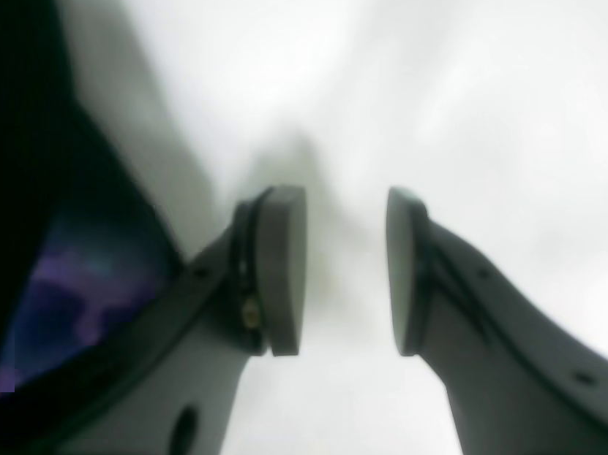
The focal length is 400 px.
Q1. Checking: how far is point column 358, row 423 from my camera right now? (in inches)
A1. It's roughly 6.2 in from the lens.

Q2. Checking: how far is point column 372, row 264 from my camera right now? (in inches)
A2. It's roughly 6.2 in from the lens.

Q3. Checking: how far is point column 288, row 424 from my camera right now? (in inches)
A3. It's roughly 6.2 in from the lens.

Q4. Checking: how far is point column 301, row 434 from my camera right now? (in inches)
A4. It's roughly 6.2 in from the lens.

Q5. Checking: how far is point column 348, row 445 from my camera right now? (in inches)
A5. It's roughly 6.2 in from the lens.

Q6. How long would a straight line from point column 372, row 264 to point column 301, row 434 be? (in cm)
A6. Estimated: 7.3 cm.

